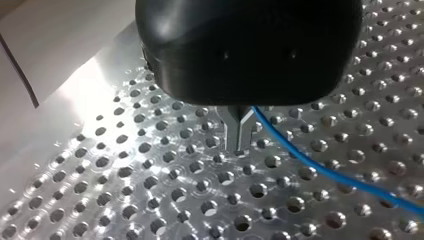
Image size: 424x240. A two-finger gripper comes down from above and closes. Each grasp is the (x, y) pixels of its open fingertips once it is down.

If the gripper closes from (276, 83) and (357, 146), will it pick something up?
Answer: No

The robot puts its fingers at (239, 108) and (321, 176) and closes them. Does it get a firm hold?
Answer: Yes

